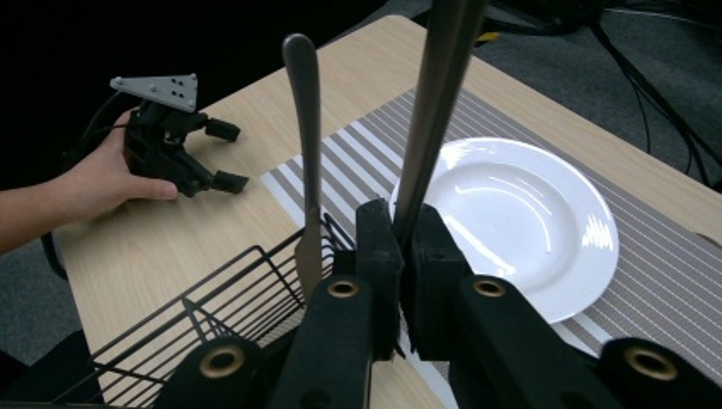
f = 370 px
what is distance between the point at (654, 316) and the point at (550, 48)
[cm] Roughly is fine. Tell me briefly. distance from the point at (654, 316) to the point at (550, 48) is roughly 153cm
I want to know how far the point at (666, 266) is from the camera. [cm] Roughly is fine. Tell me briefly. Along the camera's viewing axis, the point at (666, 266) is 35cm out.
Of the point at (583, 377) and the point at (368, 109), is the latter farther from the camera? yes
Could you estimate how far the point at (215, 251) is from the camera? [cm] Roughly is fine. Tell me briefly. The point at (215, 251) has a depth from the camera of 40cm.
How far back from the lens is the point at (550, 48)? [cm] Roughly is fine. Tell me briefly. The point at (550, 48) sits 155cm from the camera.
